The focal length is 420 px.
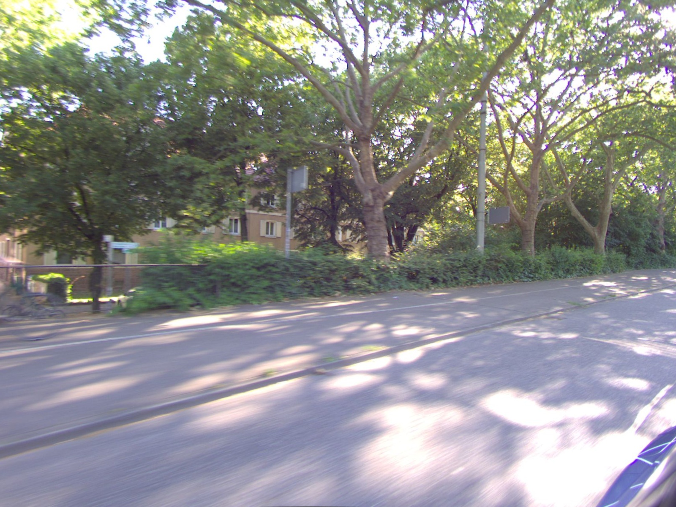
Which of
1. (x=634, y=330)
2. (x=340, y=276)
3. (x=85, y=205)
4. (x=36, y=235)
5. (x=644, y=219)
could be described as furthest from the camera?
(x=644, y=219)

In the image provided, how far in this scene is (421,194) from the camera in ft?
89.2

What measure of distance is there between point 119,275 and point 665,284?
23130 mm

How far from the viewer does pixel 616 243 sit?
38.2 m

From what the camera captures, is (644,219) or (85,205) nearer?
(85,205)

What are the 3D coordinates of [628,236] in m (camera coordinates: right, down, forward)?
(24.85, -1.42, 37.66)

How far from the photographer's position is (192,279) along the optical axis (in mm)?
9539

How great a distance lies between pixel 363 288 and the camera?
13344 mm

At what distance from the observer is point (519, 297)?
13.6 meters

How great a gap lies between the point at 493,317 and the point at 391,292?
13.5 feet

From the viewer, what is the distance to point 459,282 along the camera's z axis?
55.6ft

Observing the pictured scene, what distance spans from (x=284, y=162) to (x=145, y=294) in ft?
49.6

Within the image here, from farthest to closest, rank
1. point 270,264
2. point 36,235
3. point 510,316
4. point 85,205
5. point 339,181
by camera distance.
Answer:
point 339,181, point 85,205, point 36,235, point 270,264, point 510,316

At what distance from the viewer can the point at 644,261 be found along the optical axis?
40191 mm

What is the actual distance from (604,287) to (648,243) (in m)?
30.4

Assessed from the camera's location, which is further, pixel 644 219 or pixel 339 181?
pixel 644 219

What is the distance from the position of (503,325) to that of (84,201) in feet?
65.7

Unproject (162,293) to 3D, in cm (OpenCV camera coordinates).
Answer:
(-374, 83, 874)

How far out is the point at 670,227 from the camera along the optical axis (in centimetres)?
4452

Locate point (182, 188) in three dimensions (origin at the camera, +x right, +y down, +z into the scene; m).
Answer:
(-7.08, -2.85, 18.58)

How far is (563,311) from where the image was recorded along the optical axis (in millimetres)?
11679

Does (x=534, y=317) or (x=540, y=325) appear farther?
(x=534, y=317)

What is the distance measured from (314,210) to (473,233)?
12893 mm
